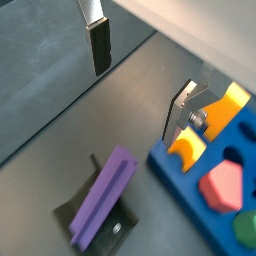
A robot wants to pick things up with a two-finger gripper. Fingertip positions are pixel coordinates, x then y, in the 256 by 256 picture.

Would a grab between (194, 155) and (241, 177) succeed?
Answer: No

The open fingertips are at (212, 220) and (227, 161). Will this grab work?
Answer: Yes

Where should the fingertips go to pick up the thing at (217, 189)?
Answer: [[204, 164], [231, 221]]

